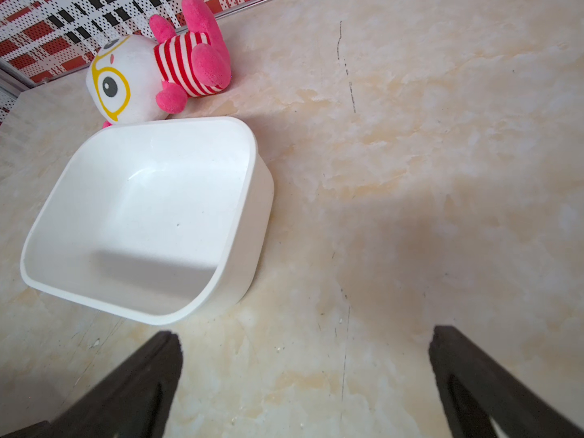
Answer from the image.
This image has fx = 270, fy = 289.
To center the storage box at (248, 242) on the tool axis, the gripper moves 4 cm to the left and 4 cm down.
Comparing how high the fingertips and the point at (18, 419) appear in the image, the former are higher.
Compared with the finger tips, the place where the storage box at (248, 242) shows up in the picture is higher.
